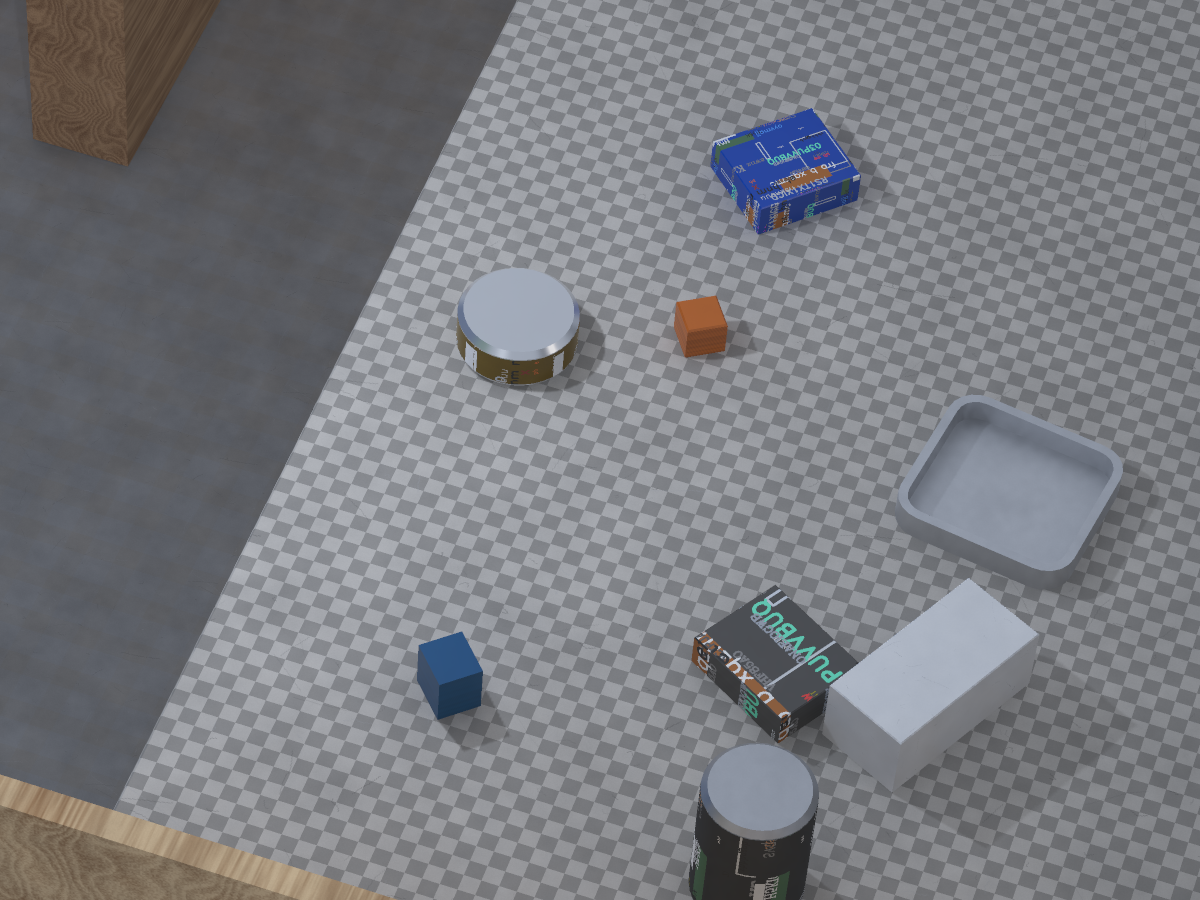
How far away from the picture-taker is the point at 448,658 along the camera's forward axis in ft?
10.089

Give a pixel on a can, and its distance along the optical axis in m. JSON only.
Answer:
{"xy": [753, 825], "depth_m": 2.917}

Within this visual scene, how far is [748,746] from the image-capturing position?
295.5 cm

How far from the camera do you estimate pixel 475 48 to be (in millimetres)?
4498

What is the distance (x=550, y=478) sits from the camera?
3226mm

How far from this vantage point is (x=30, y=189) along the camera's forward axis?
4.350m

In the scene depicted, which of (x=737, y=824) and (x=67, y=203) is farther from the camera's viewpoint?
(x=67, y=203)

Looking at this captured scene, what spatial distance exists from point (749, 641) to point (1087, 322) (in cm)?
40.2

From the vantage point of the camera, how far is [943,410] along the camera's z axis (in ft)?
10.778

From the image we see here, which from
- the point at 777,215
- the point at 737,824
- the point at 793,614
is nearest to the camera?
the point at 737,824

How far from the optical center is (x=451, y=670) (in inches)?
120.83

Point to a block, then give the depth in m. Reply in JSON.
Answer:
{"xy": [449, 675], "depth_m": 3.066}

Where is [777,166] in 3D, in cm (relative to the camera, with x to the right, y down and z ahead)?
(12.7, -20.3, 338.5)

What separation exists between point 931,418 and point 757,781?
1.415 feet

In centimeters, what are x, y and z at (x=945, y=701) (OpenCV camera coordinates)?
(22.3, 16.3, 305.6)

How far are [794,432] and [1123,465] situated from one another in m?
0.228

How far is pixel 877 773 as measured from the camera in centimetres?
307.4

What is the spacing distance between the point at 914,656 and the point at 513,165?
0.545 meters

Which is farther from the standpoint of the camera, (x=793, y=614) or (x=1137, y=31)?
(x=1137, y=31)
